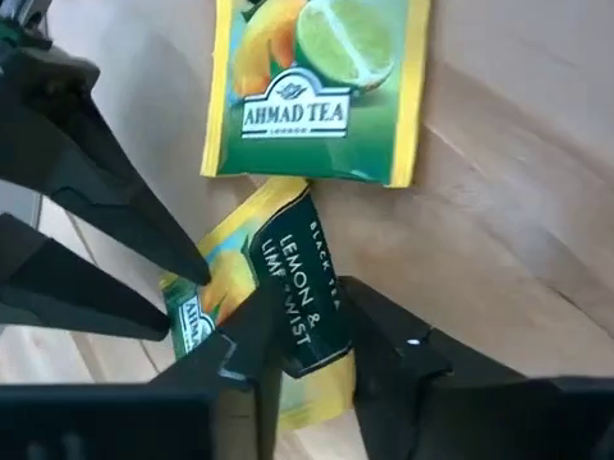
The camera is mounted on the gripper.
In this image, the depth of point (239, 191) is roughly 123mm.
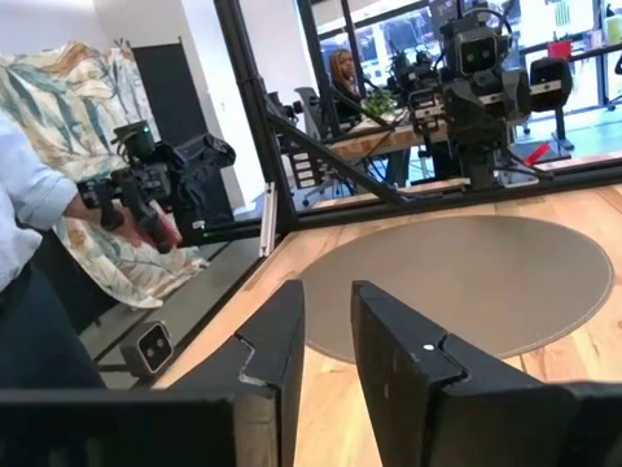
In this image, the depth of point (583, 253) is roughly 483mm.
